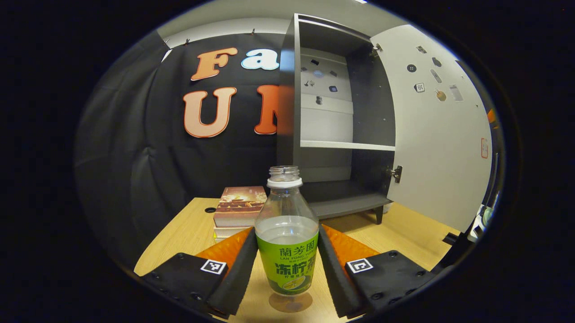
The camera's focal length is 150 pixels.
Which is further off, pixel (347, 136) or pixel (346, 189)?
(A) pixel (347, 136)
(B) pixel (346, 189)
(A)
What is the Euclidean distance between pixel (346, 189) and pixel (347, 136)?
(A) 0.291 m
(B) 0.184 m
(A)
Estimate how far from the lens pixel (312, 86) is.
(A) 1.250 m
(B) 0.570 m
(B)
For pixel (263, 224) and pixel (385, 168), whose distance to the camera is larger?
(A) pixel (263, 224)
(B) pixel (385, 168)
(B)
Pixel (214, 87) is how far from the camera?
(A) 0.622 m
(B) 0.092 m
(C) 0.174 m
(D) 0.330 m
(A)
